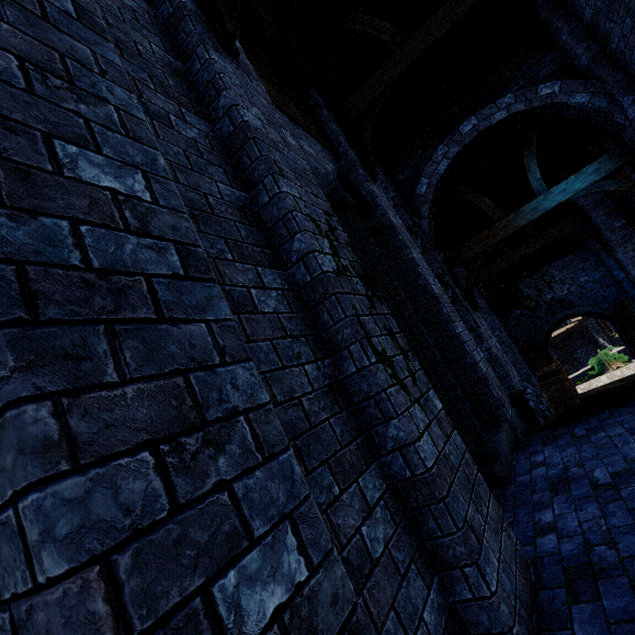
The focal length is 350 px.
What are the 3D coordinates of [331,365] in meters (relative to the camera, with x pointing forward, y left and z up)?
(2.51, -0.10, -0.35)

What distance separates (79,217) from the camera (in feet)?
3.73

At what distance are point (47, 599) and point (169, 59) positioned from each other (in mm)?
3747

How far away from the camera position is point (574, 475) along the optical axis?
3743 mm

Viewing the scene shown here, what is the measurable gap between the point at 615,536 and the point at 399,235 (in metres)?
4.77

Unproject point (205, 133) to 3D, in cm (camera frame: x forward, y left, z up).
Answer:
(287, 91, 150)

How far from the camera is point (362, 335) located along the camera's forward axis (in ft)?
8.09

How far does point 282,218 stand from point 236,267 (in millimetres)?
704

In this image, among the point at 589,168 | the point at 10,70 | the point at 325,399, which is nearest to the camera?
the point at 10,70

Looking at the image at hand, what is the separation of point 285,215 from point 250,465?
78.5 inches

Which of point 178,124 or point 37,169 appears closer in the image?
point 37,169

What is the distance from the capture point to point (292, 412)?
191 cm

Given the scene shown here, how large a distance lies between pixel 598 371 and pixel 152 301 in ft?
86.2

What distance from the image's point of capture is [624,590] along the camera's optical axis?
215 centimetres

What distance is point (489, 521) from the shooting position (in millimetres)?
2513

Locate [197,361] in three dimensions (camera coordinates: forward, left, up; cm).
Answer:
(121, 41, -15)

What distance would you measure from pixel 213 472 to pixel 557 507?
372 centimetres

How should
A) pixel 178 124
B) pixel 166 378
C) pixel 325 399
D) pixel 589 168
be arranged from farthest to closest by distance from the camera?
1. pixel 589 168
2. pixel 178 124
3. pixel 325 399
4. pixel 166 378

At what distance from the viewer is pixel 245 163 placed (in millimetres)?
2888

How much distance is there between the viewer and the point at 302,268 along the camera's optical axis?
2.63 metres

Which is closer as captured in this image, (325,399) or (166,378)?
(166,378)

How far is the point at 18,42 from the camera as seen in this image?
1333 mm

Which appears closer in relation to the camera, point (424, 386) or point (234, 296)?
point (234, 296)
